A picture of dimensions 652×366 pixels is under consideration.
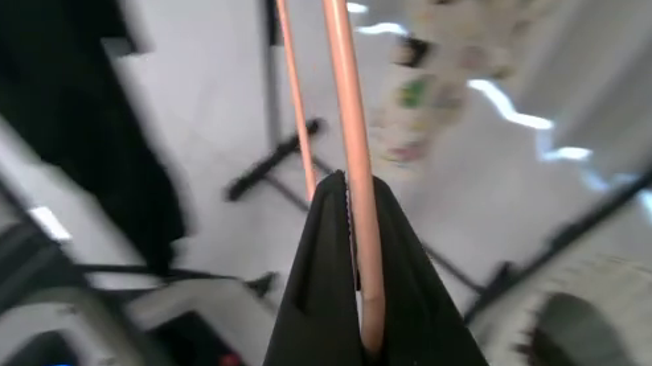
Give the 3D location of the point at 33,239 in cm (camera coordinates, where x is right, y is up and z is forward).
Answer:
(-28.0, -5.4, 39.9)

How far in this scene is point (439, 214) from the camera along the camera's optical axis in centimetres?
131.3

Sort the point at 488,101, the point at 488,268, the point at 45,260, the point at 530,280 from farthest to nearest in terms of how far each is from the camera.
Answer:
the point at 488,101
the point at 488,268
the point at 530,280
the point at 45,260

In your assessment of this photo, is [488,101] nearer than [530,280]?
No

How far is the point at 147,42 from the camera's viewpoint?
1593mm

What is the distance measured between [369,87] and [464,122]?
346mm

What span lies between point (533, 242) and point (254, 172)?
33.47 inches

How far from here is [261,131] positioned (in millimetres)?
1424

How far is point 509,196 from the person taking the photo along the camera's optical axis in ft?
4.425

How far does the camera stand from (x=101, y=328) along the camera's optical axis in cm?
37.3

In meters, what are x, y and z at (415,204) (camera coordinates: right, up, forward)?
(0.274, -0.065, 1.328)

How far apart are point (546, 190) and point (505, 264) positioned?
307mm

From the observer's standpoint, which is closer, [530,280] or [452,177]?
[530,280]

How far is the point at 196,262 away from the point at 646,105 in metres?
1.258

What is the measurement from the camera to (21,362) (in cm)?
36.0

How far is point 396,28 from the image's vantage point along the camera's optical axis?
1645mm

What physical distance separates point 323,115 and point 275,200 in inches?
14.35

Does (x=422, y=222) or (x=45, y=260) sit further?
(x=422, y=222)

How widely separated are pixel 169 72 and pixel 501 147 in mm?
1170

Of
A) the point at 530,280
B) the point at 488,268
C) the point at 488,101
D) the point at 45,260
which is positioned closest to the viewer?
the point at 45,260

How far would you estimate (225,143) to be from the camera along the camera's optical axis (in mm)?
1389

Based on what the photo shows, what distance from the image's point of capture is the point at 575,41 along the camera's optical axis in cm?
116.4

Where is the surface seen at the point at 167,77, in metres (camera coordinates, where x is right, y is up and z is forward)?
(-0.559, 0.373, 1.510)
